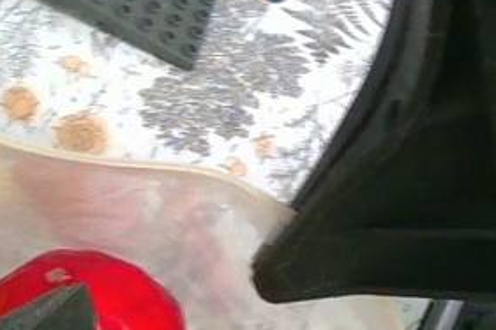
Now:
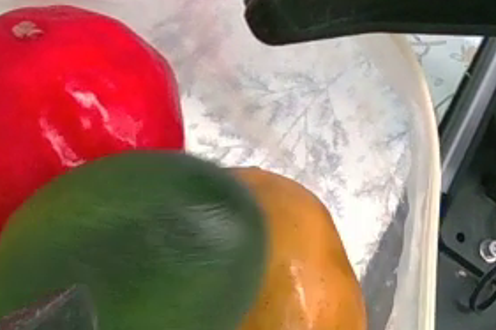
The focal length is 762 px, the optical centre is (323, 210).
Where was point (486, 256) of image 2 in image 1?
out of view
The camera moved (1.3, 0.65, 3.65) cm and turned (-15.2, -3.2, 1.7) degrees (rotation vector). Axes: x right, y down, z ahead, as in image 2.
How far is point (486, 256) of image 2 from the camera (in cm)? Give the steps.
In image 1: out of view, so can't triangulate
Depth ≈ 44.6 cm
